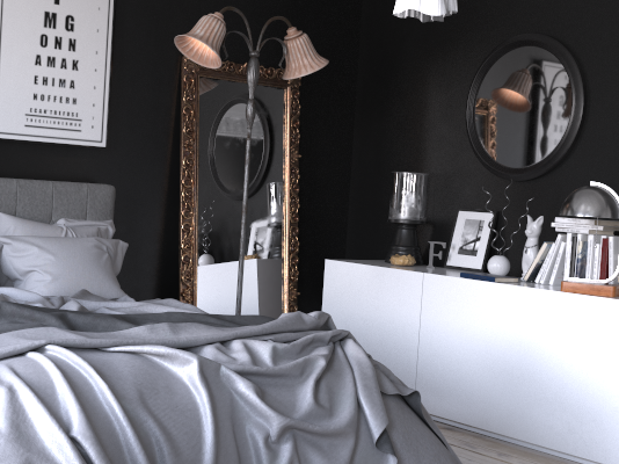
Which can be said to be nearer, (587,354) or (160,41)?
(587,354)

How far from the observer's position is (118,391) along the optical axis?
3.61m

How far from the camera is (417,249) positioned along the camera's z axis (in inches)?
276

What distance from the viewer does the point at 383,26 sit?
7579mm

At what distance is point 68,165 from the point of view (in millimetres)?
6324

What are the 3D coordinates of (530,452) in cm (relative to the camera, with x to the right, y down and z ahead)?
(119, 119, 560)

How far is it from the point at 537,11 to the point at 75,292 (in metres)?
3.39

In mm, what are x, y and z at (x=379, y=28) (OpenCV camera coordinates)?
(513, -1496, 7607)

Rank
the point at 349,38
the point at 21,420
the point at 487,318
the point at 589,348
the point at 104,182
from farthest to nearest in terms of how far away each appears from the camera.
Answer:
1. the point at 349,38
2. the point at 104,182
3. the point at 487,318
4. the point at 589,348
5. the point at 21,420

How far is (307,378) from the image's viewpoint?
13.5 feet

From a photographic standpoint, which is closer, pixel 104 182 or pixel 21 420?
pixel 21 420

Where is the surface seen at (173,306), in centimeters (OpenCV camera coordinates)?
(-72, 39, 536)

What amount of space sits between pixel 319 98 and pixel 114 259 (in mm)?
2314

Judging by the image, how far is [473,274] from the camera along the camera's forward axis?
601cm

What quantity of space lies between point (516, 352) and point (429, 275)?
776 millimetres

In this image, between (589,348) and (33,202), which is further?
(33,202)

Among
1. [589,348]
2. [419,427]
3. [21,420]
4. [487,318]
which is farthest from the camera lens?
[487,318]

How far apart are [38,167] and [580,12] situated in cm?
340

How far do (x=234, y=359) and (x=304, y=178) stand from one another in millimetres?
3548

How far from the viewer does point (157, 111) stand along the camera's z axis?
6696 millimetres

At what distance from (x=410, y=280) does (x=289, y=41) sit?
1683mm

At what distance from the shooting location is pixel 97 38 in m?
6.34

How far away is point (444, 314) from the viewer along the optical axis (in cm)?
614
